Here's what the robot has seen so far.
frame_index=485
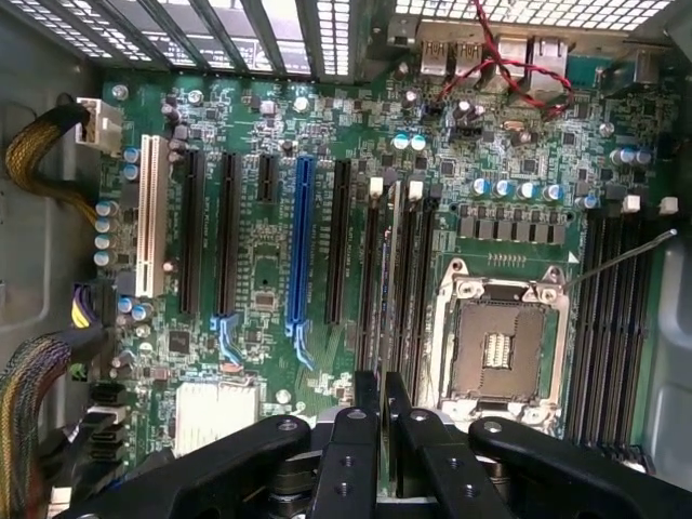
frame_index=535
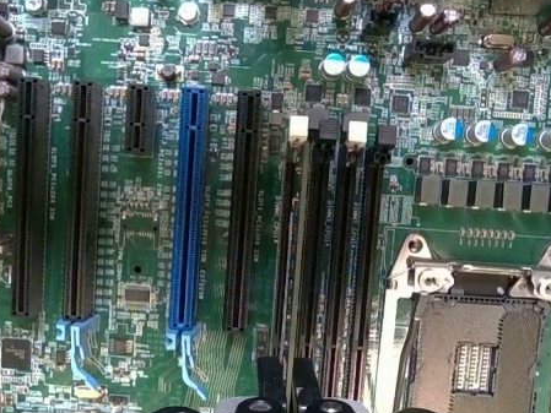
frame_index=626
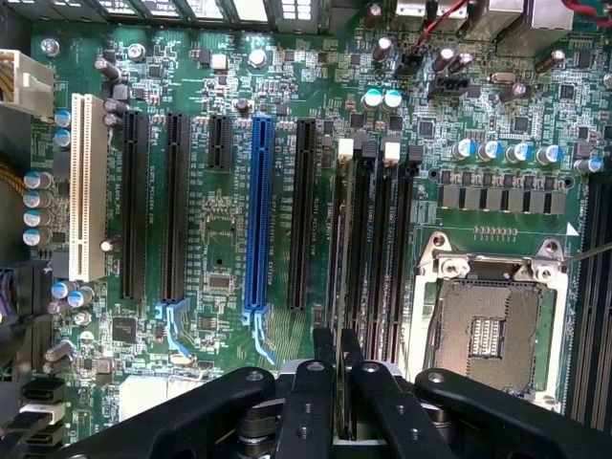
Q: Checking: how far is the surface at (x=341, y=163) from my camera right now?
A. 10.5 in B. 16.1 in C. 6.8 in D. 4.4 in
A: C
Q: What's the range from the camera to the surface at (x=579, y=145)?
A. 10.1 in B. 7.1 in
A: B
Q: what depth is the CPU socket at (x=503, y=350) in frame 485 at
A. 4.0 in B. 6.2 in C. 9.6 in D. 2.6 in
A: C
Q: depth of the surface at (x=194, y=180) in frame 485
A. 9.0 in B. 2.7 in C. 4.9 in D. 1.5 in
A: A
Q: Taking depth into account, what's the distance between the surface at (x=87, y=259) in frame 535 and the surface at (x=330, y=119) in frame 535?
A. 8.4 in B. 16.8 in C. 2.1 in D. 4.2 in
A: D
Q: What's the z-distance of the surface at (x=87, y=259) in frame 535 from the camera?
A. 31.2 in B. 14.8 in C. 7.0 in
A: C
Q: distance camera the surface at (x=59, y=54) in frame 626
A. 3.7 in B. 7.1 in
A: B
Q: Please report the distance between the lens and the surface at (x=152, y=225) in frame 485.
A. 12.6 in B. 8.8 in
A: B
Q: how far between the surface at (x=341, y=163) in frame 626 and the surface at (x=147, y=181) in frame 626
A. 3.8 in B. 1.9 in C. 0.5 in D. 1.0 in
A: A
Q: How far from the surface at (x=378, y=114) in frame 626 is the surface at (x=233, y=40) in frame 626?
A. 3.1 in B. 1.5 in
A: A
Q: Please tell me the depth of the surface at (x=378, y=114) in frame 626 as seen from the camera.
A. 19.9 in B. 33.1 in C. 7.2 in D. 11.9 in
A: C
